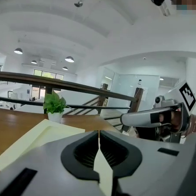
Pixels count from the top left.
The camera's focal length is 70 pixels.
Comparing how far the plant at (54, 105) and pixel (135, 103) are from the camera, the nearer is the plant at (54, 105).
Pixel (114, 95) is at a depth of 0.9 m.
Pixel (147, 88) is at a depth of 2.8 m.
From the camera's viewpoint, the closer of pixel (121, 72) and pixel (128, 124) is pixel (128, 124).
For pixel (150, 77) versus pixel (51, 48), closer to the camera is pixel (150, 77).
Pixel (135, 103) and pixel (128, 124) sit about 1.5 m from each other.
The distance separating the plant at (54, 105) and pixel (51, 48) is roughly 5.2 m.
